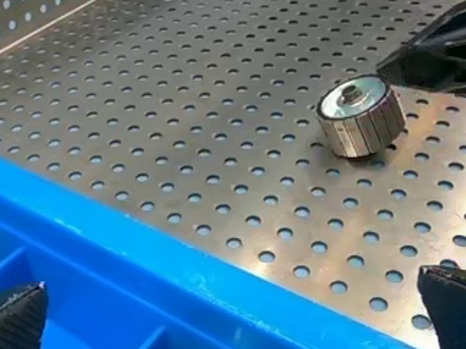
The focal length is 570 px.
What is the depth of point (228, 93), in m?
0.329
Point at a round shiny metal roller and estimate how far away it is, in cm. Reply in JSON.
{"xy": [361, 117], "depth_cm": 25.5}
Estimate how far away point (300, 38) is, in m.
0.373
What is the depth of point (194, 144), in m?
0.295
